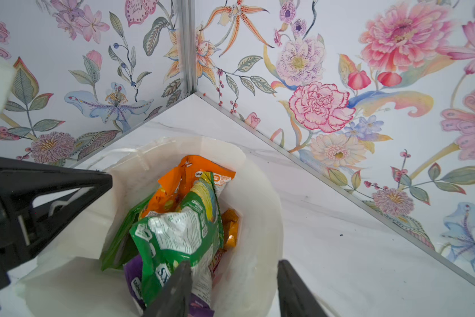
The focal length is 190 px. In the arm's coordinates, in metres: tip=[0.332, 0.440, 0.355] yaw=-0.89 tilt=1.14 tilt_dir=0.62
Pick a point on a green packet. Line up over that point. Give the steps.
Green packet: at (174, 237)
Going straight down, the gripper lands at: (210, 311)
Error right in the image ≈ -0.051 m
Error up in the image ≈ 0.049 m
Image right, in the arm's axes = (cos(yaw), sin(yaw)) = (cos(-0.89), sin(-0.89)) = (0.629, -0.777)
Image up, in the arm's axes = (-sin(yaw), cos(yaw)) = (0.777, 0.629)
Move = error right × image right + error up × image up = -0.051 × (0.629, -0.777) + 0.049 × (0.777, 0.629) = (0.006, 0.070) m
Goal = tip + move = (0.332, 0.440) + (0.006, 0.070) = (0.338, 0.510) m
Distance to move = √(0.006² + 0.070²) = 0.070 m
Already lined up (within 0.02 m)? 0.070 ≥ 0.02, so no
